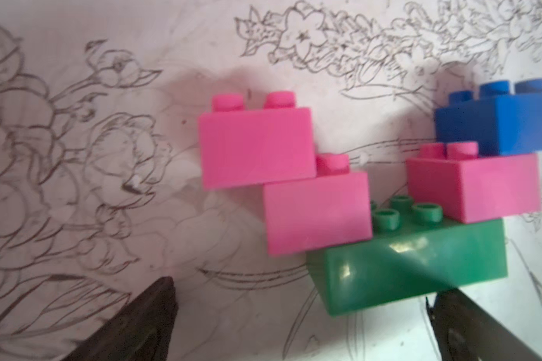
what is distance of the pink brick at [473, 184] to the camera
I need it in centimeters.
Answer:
9 centimeters
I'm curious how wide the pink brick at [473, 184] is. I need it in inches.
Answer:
1 inch
